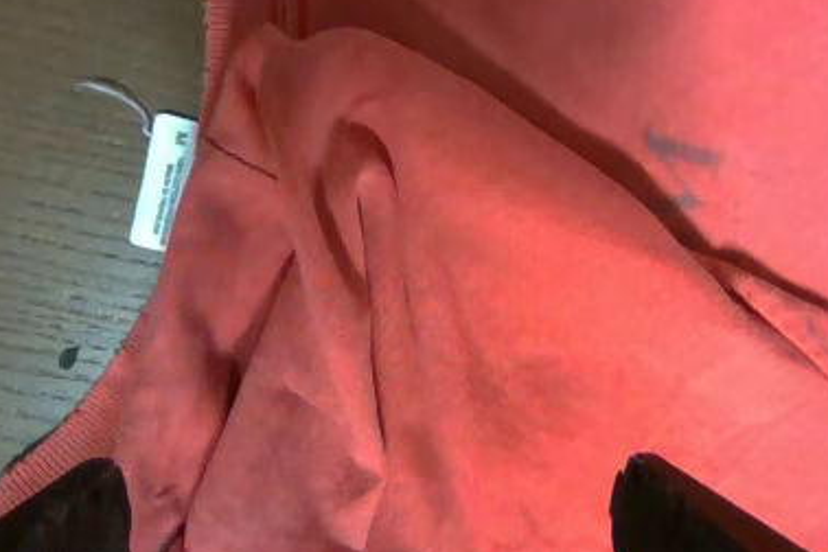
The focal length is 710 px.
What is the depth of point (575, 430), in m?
0.185
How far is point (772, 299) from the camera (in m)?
0.186
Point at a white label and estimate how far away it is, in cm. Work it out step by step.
Position in the image: (176, 130)
Edge pixels: (150, 247), (178, 117)
Apparent size = sqrt((178 - 150)^2 + (247 - 117)^2) = 133 px
Physical size: about 3.2 cm
Distance from the camera = focal length * physical size / apparent size = 710 * 3.2 / 133 = 17.1 cm
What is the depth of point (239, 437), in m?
0.170
